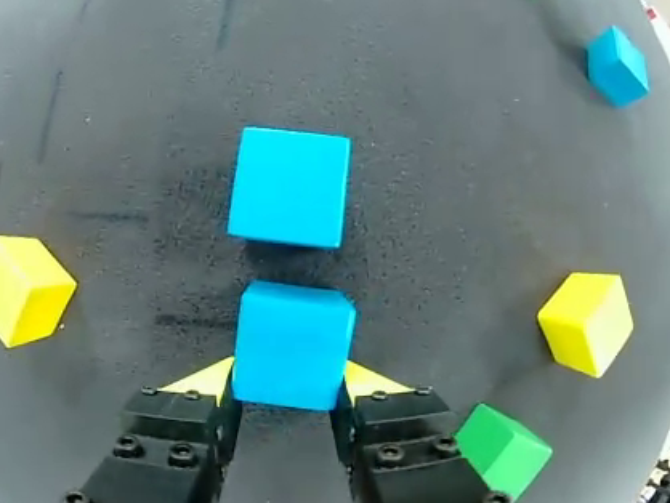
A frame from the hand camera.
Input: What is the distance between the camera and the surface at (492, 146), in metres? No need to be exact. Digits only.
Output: 0.13
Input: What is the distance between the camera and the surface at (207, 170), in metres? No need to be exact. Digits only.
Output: 0.11
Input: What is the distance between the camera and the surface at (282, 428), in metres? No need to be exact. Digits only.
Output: 0.11
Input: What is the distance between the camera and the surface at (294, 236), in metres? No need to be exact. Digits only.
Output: 0.09
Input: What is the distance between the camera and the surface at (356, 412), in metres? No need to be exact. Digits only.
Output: 0.08
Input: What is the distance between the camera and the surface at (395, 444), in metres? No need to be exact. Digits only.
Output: 0.07
